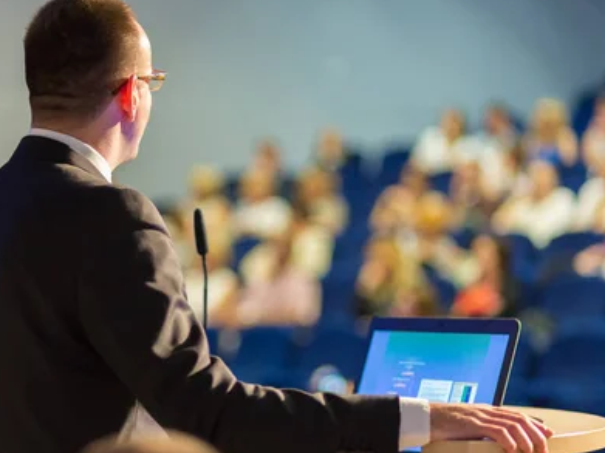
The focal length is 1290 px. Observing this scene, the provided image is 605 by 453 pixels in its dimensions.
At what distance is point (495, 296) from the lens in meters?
6.60

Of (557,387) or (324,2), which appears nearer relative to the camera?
(557,387)

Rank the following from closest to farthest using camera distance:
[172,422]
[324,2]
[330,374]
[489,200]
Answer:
[172,422] → [330,374] → [489,200] → [324,2]

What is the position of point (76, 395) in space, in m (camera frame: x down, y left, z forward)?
(0.20, 0.27, 1.55)

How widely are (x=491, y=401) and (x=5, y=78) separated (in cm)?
898

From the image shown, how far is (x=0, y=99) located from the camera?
33.7ft

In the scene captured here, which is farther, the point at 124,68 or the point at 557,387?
the point at 557,387

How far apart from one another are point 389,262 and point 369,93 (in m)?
5.22

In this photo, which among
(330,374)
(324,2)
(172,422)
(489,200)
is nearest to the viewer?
(172,422)

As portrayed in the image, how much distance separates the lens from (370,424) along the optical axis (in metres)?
1.53

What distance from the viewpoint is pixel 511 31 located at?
43.4 ft

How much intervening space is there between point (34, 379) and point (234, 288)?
6.75 meters

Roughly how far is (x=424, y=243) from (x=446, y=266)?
237 millimetres

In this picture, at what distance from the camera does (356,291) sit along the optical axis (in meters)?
7.59

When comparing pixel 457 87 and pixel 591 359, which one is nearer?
pixel 591 359

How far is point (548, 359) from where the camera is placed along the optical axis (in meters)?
6.47

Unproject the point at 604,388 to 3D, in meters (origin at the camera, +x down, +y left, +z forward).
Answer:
(0.77, -1.42, 6.15)

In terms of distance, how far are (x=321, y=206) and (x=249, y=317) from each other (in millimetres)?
1576

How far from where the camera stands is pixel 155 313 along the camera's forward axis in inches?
57.7

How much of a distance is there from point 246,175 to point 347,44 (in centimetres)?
244

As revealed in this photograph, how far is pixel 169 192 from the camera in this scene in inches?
435

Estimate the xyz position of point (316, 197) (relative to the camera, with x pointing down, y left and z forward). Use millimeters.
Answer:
(-213, -101, 9423)

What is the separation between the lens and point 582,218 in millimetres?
8332
